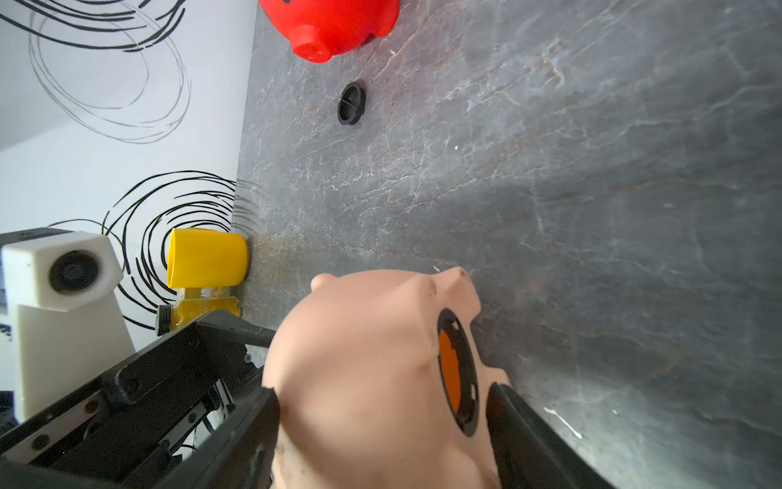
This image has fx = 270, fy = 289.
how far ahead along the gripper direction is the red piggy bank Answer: ~17.8 cm.
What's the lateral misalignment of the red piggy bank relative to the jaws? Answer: Left 4.7 cm.
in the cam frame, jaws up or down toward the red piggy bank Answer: Up.
